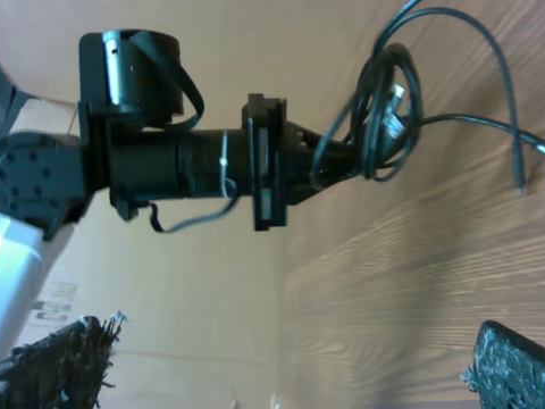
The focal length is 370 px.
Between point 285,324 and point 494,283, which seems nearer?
point 494,283

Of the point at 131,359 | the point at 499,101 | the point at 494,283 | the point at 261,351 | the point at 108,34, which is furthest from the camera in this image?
the point at 261,351

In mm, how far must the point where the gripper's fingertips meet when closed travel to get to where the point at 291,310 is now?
796

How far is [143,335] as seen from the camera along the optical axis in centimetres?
93.9

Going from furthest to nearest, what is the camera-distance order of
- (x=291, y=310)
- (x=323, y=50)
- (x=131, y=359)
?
(x=131, y=359), (x=291, y=310), (x=323, y=50)

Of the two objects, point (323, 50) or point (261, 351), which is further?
point (261, 351)

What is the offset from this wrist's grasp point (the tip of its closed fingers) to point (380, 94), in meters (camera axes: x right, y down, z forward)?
(0.067, -0.109, 0.149)

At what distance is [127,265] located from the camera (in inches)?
38.96

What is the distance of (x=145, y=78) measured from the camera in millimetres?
258

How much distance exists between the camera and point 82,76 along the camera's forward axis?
26.3 centimetres

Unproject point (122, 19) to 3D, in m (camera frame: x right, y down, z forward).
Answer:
(-0.281, -0.348, 0.709)

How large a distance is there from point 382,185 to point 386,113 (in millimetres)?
255

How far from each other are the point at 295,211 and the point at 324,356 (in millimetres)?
417

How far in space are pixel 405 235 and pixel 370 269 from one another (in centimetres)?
9.5

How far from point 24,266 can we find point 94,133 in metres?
0.108

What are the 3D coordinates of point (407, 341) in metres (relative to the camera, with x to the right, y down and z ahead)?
(0.144, 0.146, 0.382)

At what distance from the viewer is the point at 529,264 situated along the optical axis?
0.246 metres

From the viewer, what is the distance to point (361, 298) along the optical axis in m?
0.505

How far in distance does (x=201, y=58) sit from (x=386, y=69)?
24.70 inches

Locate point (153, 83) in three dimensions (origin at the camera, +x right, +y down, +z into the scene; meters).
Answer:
(-0.082, -0.084, 0.262)

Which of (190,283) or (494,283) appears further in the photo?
(190,283)

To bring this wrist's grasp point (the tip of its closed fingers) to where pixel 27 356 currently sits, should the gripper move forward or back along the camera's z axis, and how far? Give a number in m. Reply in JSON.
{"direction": "back", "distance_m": 0.022}

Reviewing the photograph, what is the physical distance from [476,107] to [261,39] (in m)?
0.497

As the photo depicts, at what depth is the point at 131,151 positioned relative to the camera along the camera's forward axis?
274 millimetres

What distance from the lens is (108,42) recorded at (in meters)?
0.254

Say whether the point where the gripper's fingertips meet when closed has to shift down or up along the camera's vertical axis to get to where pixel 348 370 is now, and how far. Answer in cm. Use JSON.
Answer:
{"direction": "down", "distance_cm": 20.1}

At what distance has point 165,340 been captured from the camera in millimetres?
946
